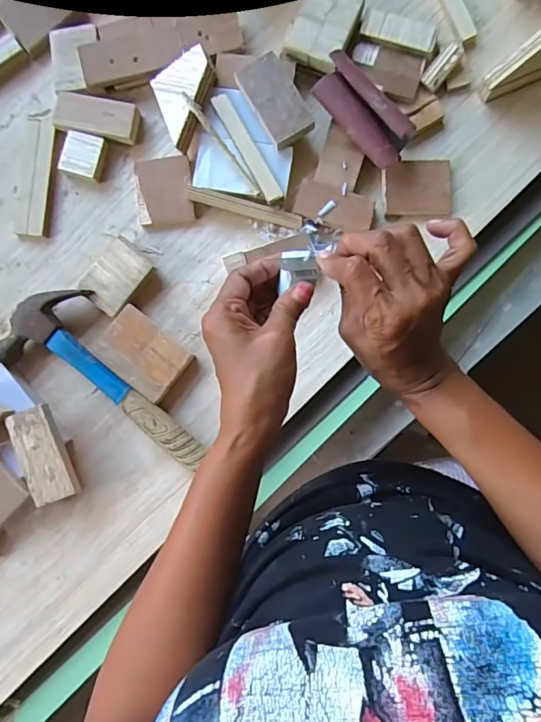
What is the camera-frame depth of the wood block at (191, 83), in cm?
44.5
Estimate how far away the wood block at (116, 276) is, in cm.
45.4
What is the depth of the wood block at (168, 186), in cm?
46.3
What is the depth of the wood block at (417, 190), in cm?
45.0
